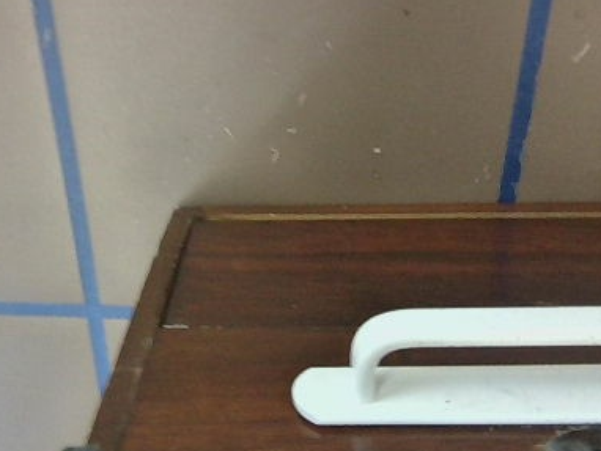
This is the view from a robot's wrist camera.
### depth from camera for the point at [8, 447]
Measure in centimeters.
around 50.2 centimeters

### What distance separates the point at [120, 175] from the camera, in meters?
around 0.405 meters

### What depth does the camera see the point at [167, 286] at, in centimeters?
around 33.4 centimeters

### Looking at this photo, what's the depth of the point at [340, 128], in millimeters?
around 389 millimeters

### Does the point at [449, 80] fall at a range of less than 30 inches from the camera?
yes

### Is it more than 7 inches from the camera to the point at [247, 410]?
yes

